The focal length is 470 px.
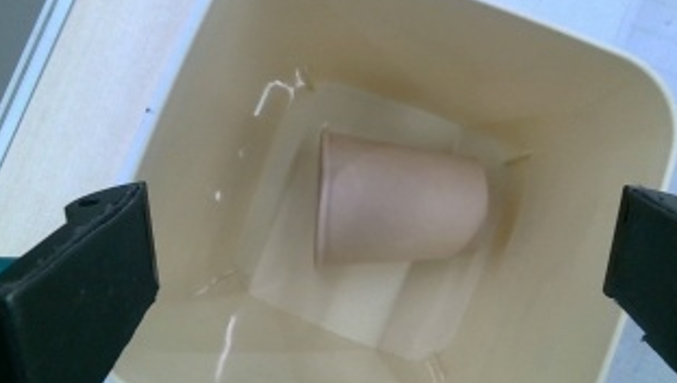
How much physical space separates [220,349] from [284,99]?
14.3cm

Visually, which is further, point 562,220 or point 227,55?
point 562,220

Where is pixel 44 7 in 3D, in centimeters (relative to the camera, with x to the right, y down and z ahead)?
(-64.6, -40.4, 100.4)

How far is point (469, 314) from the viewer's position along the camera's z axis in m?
0.272

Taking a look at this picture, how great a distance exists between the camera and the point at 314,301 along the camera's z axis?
0.934 feet

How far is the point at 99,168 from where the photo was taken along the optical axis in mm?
319

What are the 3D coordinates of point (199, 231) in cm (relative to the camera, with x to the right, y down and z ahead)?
(-6.6, 1.9, 22.2)

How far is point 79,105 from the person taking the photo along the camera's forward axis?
12.85 inches

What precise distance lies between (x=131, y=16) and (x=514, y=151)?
0.906 feet

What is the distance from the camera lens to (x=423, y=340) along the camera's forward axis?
0.919 ft

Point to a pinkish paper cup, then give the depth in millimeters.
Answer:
(399, 212), 226 millimeters

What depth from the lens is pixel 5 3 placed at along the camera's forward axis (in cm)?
101.1

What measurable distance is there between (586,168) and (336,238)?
112 mm

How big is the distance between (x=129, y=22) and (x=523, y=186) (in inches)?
11.25

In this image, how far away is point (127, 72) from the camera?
32.4 cm

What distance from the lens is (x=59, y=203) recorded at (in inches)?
12.57

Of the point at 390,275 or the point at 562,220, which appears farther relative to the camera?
the point at 390,275

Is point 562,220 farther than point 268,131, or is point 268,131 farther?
point 268,131
